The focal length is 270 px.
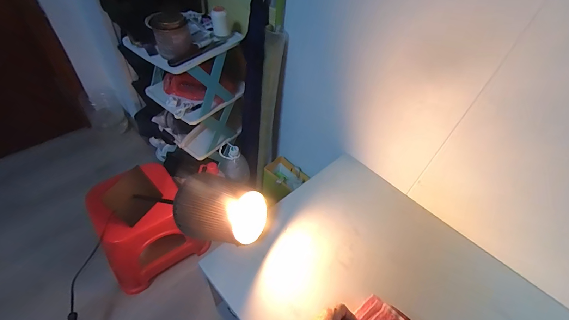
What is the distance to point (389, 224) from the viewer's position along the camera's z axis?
2.135 feet

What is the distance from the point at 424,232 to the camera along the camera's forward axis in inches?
24.91

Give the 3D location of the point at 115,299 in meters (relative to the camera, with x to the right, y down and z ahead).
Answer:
(-0.515, 0.422, 0.805)

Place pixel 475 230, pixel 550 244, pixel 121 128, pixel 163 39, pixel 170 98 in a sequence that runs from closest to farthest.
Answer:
pixel 550 244 → pixel 475 230 → pixel 163 39 → pixel 170 98 → pixel 121 128

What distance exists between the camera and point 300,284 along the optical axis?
0.538 meters

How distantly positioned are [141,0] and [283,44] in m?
0.382

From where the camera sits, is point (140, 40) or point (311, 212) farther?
point (140, 40)

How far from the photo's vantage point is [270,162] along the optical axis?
1023 mm

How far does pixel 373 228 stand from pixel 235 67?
1.918 ft

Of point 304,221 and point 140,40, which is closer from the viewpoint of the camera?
point 304,221

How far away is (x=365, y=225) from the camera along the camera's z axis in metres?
0.643

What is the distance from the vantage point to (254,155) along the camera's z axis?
990 mm

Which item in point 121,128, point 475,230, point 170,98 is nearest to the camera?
point 475,230

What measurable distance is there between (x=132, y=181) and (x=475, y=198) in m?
0.834

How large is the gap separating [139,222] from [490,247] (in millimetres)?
874

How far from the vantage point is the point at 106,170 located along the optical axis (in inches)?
48.91

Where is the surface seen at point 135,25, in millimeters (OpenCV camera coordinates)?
(-392, -352, 714)

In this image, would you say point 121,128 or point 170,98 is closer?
point 170,98

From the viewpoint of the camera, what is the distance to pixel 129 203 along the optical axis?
2.438 feet

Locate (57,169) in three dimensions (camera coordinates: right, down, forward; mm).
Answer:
(-982, 40, 1154)

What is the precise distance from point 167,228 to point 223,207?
393 mm

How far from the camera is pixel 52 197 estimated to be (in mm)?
1150

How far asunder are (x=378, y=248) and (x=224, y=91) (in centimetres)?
60.2
